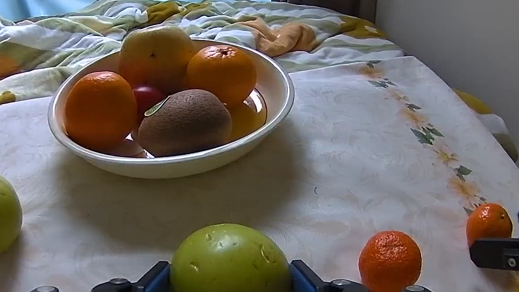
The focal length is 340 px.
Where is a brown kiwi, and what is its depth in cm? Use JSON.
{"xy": [186, 121], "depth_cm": 20.5}
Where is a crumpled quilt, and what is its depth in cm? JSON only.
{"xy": [6, 41], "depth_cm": 66.1}
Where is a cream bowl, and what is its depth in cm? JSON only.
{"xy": [208, 161], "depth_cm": 19.9}
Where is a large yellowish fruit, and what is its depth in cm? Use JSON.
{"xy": [157, 52], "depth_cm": 25.3}
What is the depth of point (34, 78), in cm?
62.0
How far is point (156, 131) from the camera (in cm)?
20.5
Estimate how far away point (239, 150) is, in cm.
20.4
